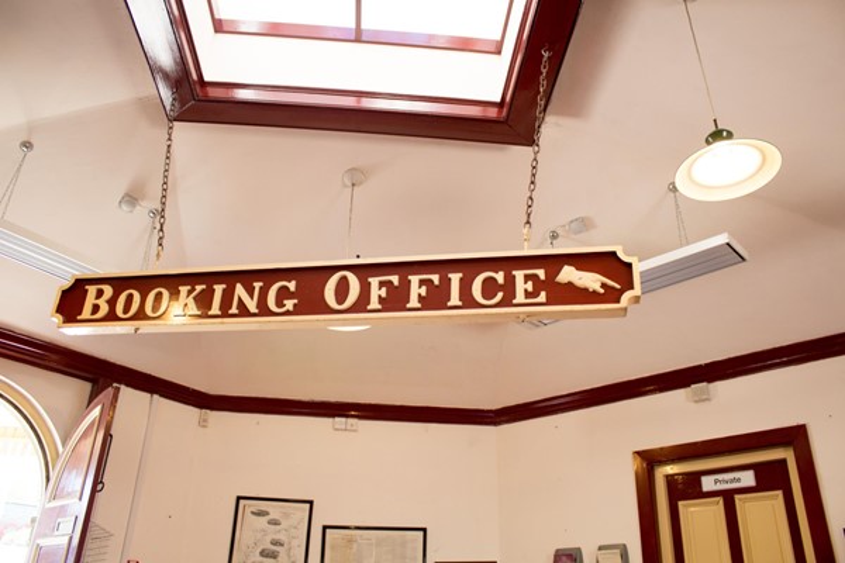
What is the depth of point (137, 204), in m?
4.406
